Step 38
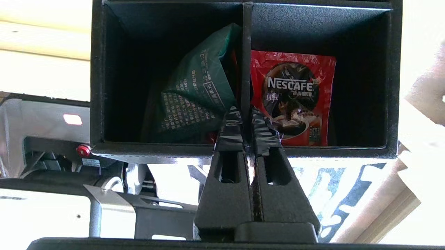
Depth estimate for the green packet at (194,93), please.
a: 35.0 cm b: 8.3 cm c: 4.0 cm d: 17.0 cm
d: 17.0 cm
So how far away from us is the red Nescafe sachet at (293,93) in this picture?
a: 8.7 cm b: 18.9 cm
b: 18.9 cm
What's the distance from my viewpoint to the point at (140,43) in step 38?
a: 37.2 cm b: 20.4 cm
b: 20.4 cm
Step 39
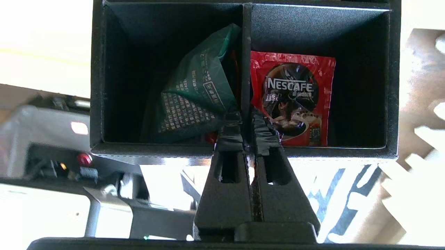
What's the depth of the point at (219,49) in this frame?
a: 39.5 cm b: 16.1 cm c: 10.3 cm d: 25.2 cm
b: 16.1 cm
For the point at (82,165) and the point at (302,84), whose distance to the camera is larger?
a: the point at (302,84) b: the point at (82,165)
b: the point at (82,165)
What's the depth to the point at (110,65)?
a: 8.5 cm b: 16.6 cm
b: 16.6 cm
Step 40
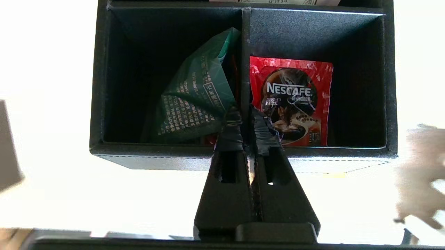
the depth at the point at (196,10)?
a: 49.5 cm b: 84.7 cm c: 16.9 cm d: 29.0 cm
c: 16.9 cm
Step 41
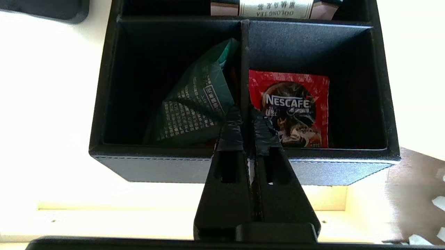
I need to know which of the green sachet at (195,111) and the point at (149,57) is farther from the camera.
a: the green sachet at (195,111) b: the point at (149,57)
b: the point at (149,57)
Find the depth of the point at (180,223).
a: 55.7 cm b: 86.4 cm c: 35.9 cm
c: 35.9 cm
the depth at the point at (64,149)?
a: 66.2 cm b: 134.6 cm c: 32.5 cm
c: 32.5 cm
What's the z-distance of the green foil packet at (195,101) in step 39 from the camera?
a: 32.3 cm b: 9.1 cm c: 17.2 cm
c: 17.2 cm
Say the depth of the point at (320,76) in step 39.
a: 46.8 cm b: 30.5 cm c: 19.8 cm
c: 19.8 cm
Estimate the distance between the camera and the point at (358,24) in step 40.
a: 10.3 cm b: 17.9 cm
b: 17.9 cm
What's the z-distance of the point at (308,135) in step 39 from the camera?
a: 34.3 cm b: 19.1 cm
b: 19.1 cm
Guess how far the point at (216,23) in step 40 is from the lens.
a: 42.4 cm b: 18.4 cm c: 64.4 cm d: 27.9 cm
b: 18.4 cm
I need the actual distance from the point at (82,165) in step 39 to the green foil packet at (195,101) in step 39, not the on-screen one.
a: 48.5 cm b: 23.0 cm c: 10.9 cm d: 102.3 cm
a: 48.5 cm
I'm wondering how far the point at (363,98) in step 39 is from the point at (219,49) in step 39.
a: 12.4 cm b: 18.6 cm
a: 12.4 cm
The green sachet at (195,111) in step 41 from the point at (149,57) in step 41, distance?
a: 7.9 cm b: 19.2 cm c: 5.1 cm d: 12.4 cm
a: 7.9 cm
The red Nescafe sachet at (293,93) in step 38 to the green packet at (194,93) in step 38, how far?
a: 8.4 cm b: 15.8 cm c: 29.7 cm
a: 8.4 cm
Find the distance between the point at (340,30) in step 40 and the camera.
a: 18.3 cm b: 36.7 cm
a: 18.3 cm
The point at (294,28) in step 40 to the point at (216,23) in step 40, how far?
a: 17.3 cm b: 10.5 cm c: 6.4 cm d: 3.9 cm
c: 6.4 cm
